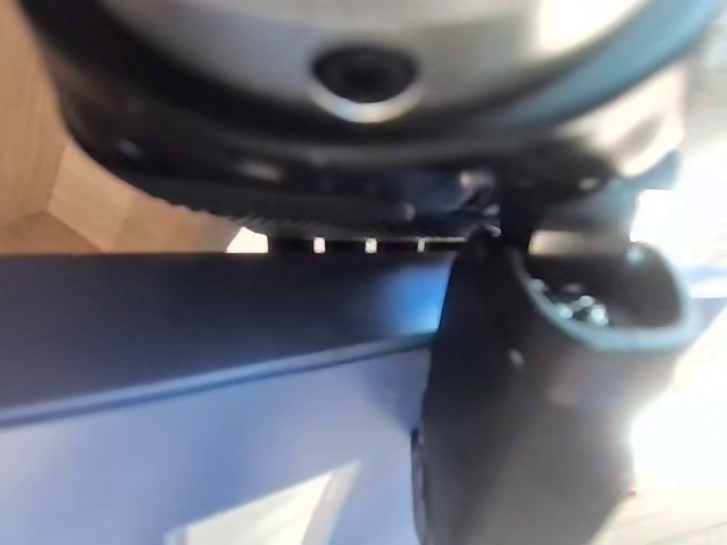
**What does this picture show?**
It shows a blurred close view of a rounded metallic part with a dark rim, a dark hollow part at the lower right, a bluish panel and a light wood-like surface at the upper left.

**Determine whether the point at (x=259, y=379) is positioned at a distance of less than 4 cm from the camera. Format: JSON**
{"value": false}

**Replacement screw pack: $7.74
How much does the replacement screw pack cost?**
$7.74

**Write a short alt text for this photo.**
Blurry close-up of dark and metallic robot or gripper parts above a bluish surface.

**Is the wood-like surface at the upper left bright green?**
No, it's light brown.

